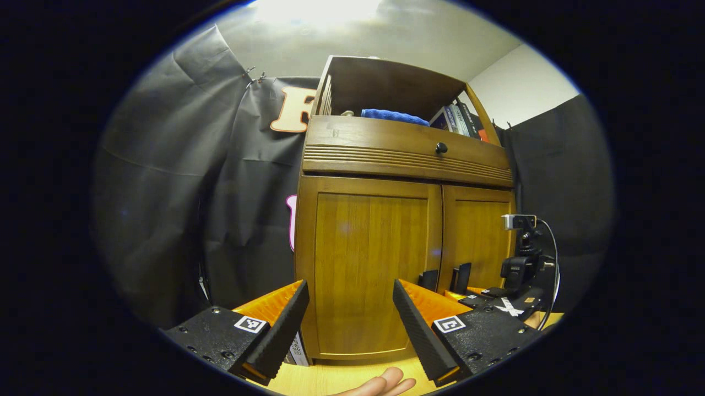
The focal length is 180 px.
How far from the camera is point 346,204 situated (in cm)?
29.6

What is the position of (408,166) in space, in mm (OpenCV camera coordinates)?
(110, -74, 318)

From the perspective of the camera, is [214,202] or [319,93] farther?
[214,202]

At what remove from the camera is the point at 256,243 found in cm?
58.2

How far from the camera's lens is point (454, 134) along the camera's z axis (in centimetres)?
35.4

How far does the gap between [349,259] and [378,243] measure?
0.192 feet

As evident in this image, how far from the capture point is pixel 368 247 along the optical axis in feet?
0.945

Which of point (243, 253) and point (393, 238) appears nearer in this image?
point (393, 238)

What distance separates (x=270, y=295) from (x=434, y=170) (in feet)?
1.148

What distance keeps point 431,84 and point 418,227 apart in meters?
0.669

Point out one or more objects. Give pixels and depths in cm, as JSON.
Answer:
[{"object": "shoe cabinet", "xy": [404, 220], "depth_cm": 30.3}]

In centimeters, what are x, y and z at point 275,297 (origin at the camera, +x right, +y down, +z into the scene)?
(-5.7, 8.3, 10.5)

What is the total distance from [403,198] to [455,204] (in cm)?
12.2

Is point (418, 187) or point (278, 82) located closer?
point (418, 187)

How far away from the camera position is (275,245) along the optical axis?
61.0 centimetres

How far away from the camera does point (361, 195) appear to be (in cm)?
30.0

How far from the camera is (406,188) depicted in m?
0.311

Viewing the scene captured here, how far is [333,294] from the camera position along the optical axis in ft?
0.879
